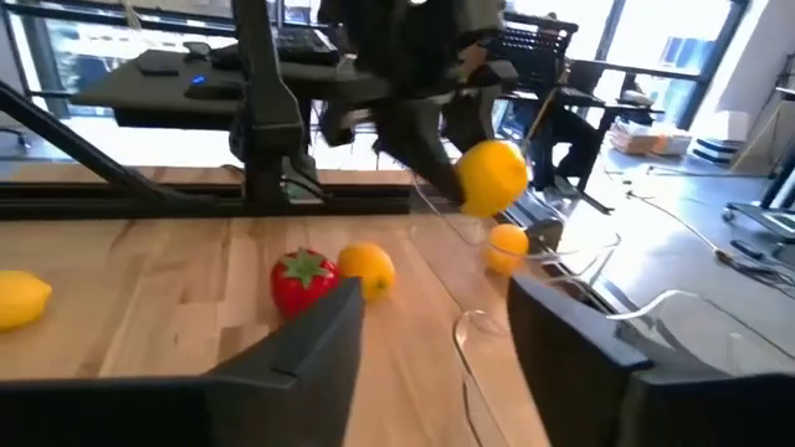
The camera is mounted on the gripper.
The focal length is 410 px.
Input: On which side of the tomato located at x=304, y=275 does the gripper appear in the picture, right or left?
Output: right
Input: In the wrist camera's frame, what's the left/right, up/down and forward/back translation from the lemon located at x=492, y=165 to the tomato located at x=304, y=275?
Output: left by 15.3 cm, down by 8.7 cm and forward by 11.7 cm
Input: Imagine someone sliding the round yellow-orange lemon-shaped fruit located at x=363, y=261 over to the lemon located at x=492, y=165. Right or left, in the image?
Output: right
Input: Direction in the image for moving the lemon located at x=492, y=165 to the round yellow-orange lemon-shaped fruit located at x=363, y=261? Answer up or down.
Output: down
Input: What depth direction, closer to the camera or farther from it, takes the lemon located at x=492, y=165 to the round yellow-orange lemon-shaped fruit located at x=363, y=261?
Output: farther
